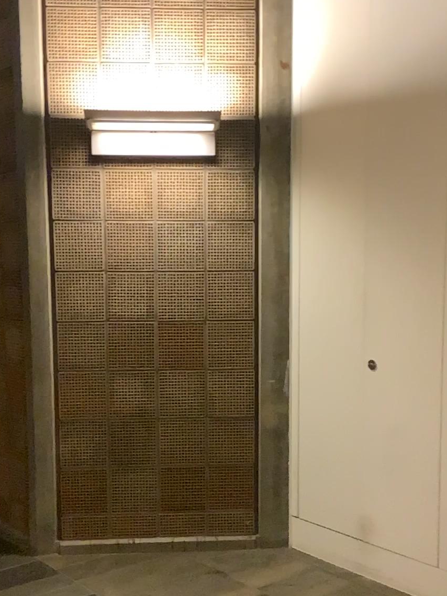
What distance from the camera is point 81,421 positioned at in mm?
4213

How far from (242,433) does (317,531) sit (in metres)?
0.62

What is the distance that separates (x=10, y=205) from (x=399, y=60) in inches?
81.7

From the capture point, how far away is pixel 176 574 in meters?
3.92

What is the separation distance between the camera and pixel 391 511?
149 inches

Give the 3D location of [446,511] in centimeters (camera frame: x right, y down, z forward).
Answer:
(96, 92, 354)

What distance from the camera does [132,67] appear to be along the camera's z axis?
4.13m

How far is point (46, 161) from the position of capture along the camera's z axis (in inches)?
162

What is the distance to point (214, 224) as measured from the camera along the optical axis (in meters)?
4.22

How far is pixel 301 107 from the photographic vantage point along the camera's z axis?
164 inches

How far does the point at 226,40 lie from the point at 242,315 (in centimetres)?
135

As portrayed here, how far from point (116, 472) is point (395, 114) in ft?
7.22

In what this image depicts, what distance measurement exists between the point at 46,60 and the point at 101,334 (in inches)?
53.4

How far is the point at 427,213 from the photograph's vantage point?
3586mm

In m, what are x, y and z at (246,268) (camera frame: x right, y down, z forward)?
(0.12, -0.15, 4.24)

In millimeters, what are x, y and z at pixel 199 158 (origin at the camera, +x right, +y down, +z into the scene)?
(-119, -689, 4168)

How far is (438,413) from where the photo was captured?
357 cm

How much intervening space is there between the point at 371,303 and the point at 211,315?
0.85m
